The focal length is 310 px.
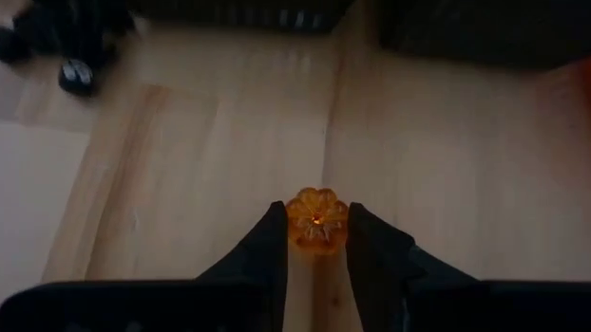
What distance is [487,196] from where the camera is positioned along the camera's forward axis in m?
0.130

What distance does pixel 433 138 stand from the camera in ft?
0.445

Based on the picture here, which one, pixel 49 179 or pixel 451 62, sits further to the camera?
pixel 451 62

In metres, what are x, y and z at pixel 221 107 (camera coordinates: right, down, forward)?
(-0.031, -0.025, 0.130)

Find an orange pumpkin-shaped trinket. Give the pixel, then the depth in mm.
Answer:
(315, 220), 105 mm

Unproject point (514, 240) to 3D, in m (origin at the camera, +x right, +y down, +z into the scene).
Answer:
(0.090, 0.031, 0.125)

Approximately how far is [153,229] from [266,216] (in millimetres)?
49

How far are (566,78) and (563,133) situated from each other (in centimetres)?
3.2

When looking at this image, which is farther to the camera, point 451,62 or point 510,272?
point 451,62

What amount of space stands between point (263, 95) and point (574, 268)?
0.482 feet

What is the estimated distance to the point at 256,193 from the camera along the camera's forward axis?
0.396 ft

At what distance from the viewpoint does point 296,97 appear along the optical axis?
135 mm

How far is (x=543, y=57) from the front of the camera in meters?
0.135

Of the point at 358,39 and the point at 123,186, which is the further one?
the point at 358,39

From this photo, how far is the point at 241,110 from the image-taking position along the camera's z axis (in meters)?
0.130

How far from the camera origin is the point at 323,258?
11.6cm

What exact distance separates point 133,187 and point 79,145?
2.8cm

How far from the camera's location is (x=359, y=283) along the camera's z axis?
8.8cm
